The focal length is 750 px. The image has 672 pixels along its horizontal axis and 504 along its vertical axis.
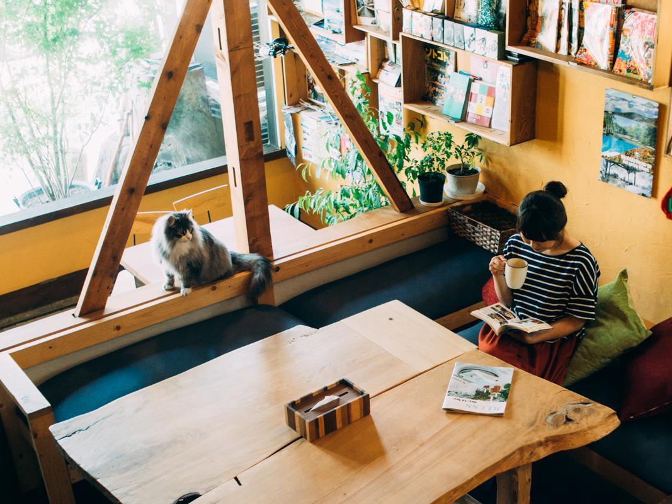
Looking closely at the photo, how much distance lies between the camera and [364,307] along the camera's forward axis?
11.6 ft

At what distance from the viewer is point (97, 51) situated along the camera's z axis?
4.72 m

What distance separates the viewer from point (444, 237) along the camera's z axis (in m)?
4.17

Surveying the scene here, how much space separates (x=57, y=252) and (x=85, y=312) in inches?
68.8

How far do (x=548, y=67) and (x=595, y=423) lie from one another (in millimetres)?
1871

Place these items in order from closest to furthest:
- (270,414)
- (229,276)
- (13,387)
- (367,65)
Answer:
(270,414) < (13,387) < (229,276) < (367,65)

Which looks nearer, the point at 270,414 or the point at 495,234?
the point at 270,414

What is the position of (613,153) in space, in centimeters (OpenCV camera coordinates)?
(123, -44, 333)

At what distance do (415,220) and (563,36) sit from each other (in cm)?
121

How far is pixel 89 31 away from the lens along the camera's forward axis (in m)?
4.64

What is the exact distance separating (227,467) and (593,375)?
159 centimetres

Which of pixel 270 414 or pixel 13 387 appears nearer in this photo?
pixel 270 414

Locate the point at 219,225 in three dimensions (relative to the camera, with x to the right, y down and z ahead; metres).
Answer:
(-0.65, -0.15, 4.22)

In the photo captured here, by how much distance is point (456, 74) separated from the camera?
3.87 metres

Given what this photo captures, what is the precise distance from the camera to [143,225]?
4128mm

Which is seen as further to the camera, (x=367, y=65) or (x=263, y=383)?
(x=367, y=65)

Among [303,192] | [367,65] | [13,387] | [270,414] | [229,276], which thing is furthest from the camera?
[303,192]

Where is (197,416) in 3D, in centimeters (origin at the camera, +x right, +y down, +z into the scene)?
(-44, 52, 237)

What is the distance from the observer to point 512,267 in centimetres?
263

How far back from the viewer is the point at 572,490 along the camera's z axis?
282cm

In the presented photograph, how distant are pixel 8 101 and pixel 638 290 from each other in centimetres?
370

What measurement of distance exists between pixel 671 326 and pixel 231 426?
1724 mm

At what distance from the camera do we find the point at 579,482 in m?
2.85
